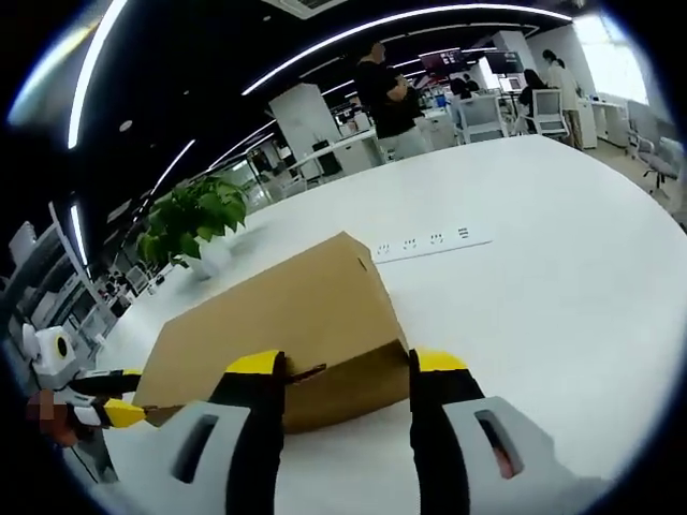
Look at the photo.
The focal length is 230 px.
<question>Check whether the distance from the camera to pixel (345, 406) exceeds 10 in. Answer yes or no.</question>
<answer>no</answer>
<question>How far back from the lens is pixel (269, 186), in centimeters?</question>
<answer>about 493.6 cm</answer>
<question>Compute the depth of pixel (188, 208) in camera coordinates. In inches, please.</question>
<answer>about 18.9 in</answer>
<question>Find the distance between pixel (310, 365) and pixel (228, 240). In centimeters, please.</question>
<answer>about 90.9 cm</answer>
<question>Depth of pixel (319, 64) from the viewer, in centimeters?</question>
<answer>about 364.5 cm</answer>
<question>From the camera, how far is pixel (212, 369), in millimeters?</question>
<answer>about 129 mm</answer>
